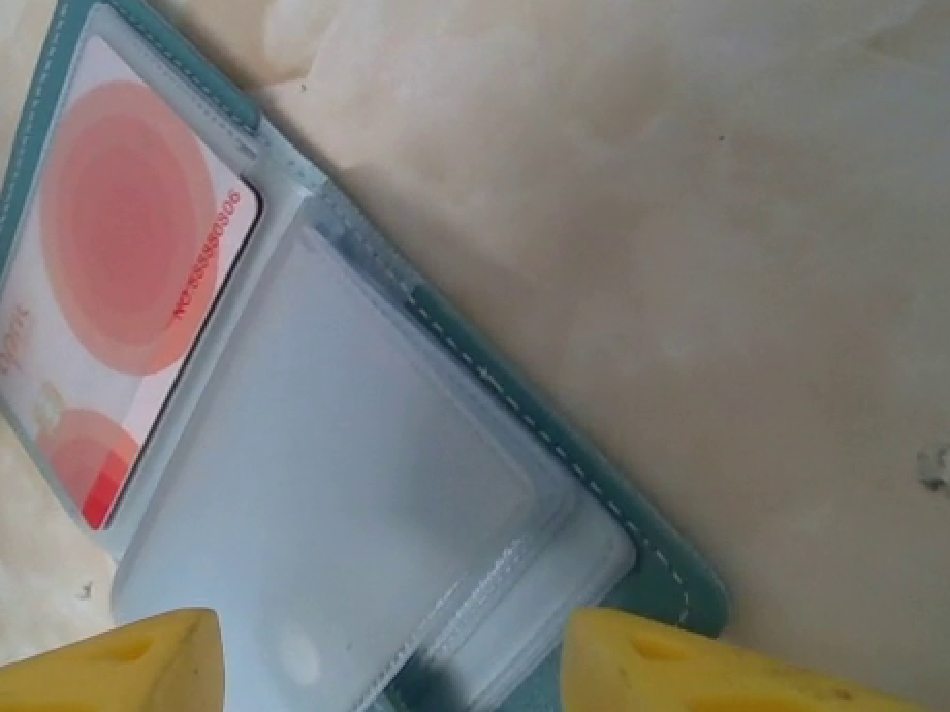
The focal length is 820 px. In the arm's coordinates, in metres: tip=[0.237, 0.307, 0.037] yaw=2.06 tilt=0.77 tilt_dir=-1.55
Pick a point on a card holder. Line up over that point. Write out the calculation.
Card holder: at (339, 475)
Going straight down, the gripper lands at: (494, 588)
Error right in the picture: about -0.027 m
Error up in the picture: about 0.011 m
Picture right, in the arm's axes = (cos(yaw), sin(yaw)) = (cos(2.06), sin(2.06)) = (-0.470, 0.883)
Picture up, in the arm's axes = (-sin(yaw), cos(yaw)) = (-0.883, -0.470)
Move = error right * picture right + error up * picture up = -0.027 * (-0.470, 0.883) + 0.011 * (-0.883, -0.470) = (0.003, -0.029) m
Goal = tip + move = (0.237, 0.307) + (0.003, -0.029) = (0.240, 0.278) m
Distance to move = sqrt(0.003^2 + (-0.029)^2) = 0.029 m
Lined up already (within 0.02 m)? 0.029 >= 0.02, so no
